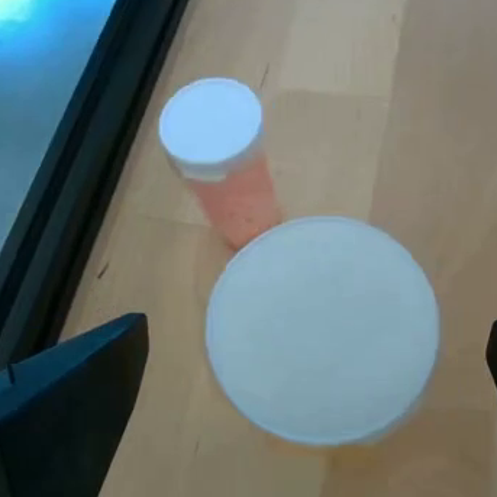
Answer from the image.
### How far must I translate sideways so my jaws align with the smaller pinkish bottle near (212, 113)? Use cm.
Left: 2.6 centimeters.

### Straight-line distance, gripper fingertips to the round white cap near (322, 331)? Use cm.
2.2 centimeters.

### What's the forward offset of the smaller pinkish bottle near (212, 113) from the fingertips along the tool axis? Use cm.
2.4 centimeters.

### Which vertical adjustment, up or down in the camera picture, aims the jaws straight at the smaller pinkish bottle near (212, 113)?
Up.

